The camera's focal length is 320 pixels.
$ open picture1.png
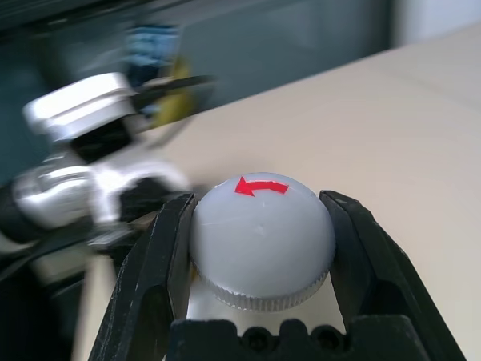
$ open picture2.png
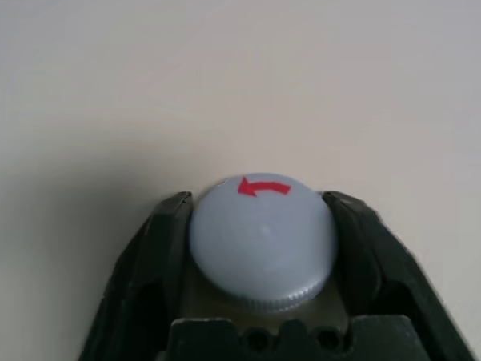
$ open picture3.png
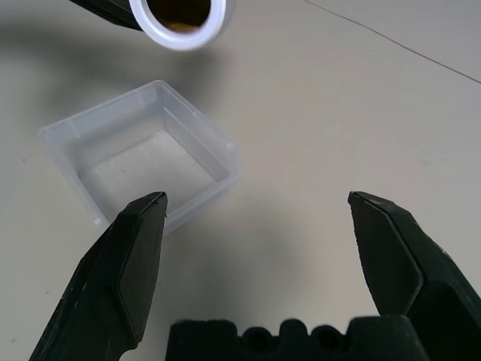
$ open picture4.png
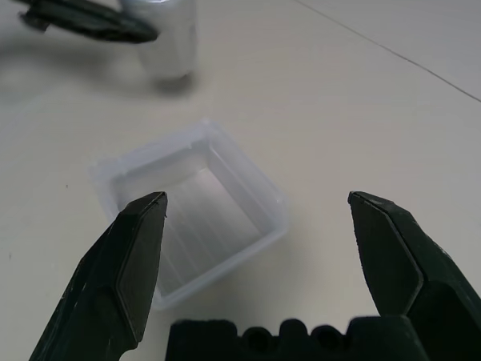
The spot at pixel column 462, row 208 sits 25.8 cm from the camera.
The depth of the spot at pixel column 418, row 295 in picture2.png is 7.5 cm.
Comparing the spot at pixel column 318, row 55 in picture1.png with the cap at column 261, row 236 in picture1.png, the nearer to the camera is the cap at column 261, row 236 in picture1.png.
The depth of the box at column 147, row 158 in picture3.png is 26.5 cm.
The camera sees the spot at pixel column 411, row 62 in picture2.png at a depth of 15.7 cm.
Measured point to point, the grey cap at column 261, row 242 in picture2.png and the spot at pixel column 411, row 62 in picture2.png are 12.4 cm apart.
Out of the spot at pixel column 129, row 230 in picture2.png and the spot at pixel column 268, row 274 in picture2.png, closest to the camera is the spot at pixel column 268, row 274 in picture2.png.
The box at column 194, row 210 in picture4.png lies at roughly 24.9 cm from the camera.
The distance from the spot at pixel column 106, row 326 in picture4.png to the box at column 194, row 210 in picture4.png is 17.4 cm.
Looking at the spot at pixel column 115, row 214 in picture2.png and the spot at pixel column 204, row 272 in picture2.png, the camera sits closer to the spot at pixel column 204, row 272 in picture2.png.
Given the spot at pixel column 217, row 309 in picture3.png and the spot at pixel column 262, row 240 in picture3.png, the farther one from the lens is the spot at pixel column 262, row 240 in picture3.png.
